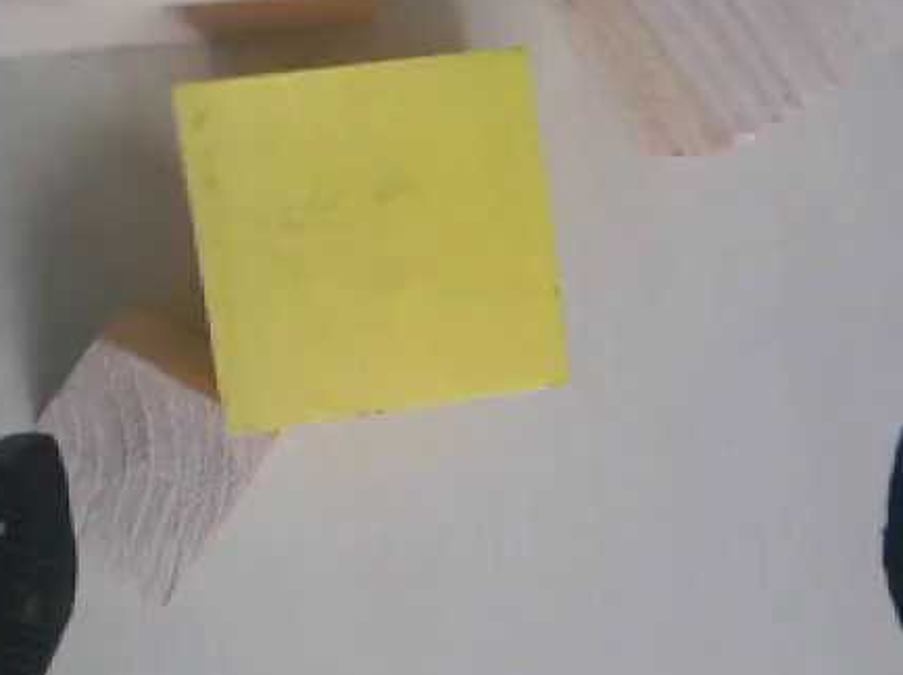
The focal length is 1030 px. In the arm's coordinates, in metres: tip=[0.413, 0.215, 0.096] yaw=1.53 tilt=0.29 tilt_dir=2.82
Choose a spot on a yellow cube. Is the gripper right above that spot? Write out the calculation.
Yellow cube: at (372, 198)
Spot straight below the gripper: (444, 386)
Offset right in the picture ≈ -0.013 m
Offset up in the picture ≈ 0.032 m
Picture right, in the arm's axes = (cos(yaw), sin(yaw)) = (cos(1.53), sin(1.53)) = (0.041, 0.999)
Picture up, in the arm's axes = (-sin(yaw), cos(yaw)) = (-0.999, 0.041)
Move = offset right × picture right + offset up × picture up = -0.013 × (0.041, 0.999) + 0.032 × (-0.999, 0.041) = (-0.033, -0.012) m
New position = tip + move = (0.413, 0.215) + (-0.033, -0.012) = (0.380, 0.203) m
Length of the move = √((-0.033)² + (-0.012)²) = 0.035 m
Lined up (within 0.02 m)? 0.035 ≥ 0.02, so no
